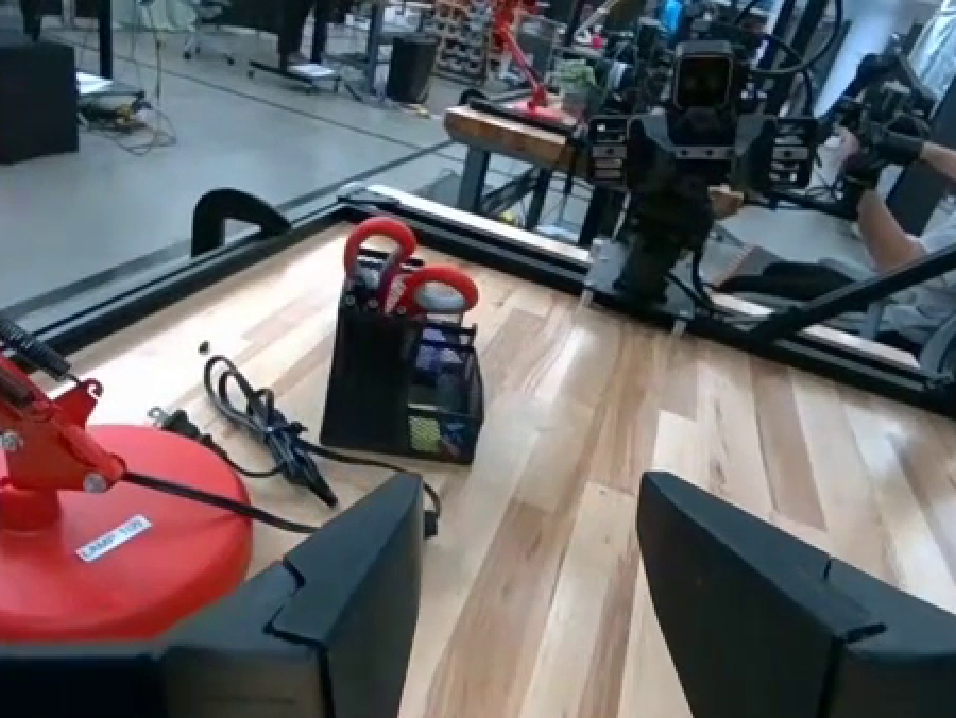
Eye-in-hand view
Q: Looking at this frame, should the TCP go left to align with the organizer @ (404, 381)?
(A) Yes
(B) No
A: A
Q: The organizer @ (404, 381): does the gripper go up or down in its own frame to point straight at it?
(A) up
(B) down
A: B
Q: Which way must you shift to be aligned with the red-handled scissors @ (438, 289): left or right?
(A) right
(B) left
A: B
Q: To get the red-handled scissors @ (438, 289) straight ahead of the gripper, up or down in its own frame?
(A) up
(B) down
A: B
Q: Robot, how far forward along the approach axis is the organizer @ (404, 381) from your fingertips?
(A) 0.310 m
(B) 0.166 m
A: A
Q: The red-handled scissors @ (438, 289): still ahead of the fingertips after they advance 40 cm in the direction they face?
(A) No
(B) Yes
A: A
